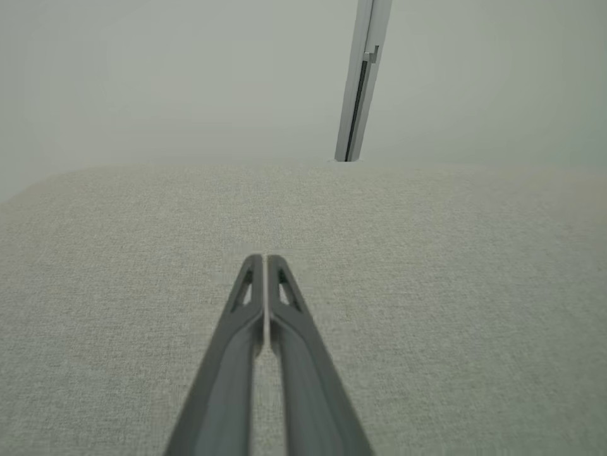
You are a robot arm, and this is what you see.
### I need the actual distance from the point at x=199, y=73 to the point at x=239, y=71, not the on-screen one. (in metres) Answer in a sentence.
Going straight from the point at x=199, y=73 to the point at x=239, y=71 covers 0.09 m.

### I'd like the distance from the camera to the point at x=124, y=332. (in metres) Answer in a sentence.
The distance between the lens and the point at x=124, y=332 is 0.20 m.

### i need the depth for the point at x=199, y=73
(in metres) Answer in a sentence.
The photo places the point at x=199, y=73 at a depth of 0.69 m.

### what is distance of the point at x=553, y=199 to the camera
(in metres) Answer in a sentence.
The scene depth at the point at x=553, y=199 is 0.42 m.

